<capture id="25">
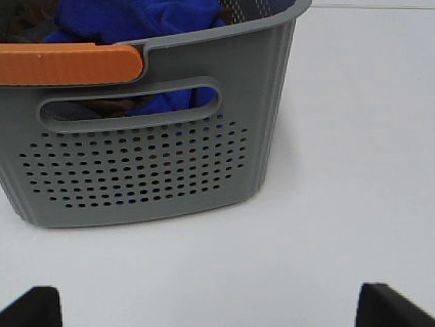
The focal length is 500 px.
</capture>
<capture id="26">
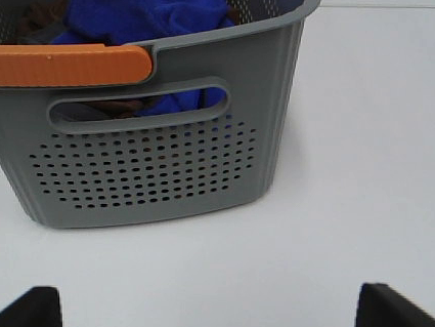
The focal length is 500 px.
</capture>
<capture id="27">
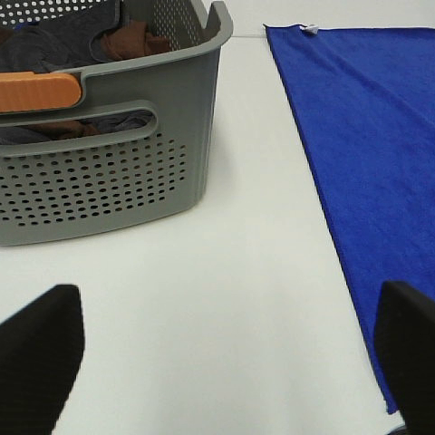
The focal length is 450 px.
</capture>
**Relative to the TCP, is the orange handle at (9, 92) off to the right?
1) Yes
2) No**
2)

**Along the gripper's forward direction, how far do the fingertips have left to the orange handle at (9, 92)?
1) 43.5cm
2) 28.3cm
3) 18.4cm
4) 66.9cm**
3)

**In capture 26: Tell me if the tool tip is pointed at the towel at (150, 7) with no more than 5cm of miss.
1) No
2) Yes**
1)

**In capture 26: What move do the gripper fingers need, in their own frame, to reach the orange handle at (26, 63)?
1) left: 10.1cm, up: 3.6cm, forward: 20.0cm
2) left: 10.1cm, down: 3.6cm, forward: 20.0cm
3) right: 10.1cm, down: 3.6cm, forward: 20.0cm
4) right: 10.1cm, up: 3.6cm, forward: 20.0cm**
1)

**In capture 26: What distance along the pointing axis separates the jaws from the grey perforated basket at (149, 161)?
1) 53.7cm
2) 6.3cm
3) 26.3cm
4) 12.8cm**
3)

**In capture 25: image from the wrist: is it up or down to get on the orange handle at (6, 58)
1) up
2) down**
1)

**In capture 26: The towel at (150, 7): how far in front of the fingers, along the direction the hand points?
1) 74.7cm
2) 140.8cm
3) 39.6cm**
3)

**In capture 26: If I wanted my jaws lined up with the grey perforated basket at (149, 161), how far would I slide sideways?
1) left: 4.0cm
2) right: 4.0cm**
1)

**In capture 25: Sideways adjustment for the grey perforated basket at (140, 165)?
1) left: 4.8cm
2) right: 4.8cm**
1)

